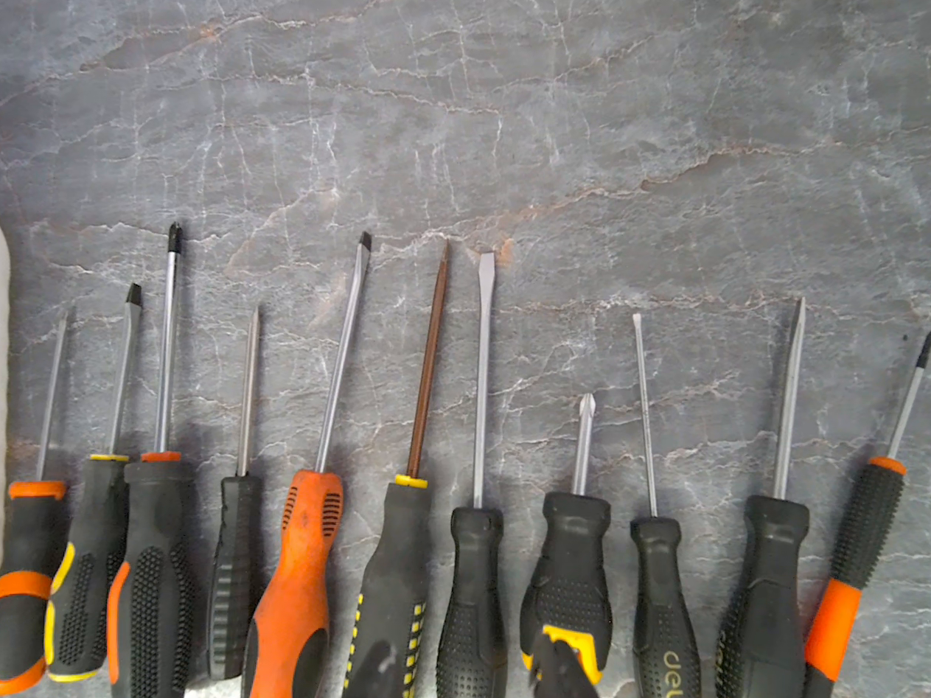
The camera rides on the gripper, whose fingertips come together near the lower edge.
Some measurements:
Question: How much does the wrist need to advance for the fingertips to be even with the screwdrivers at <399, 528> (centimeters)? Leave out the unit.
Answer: 9

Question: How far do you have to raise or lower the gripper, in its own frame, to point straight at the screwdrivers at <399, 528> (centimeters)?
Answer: down: 4

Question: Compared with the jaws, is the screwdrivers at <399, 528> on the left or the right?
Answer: left

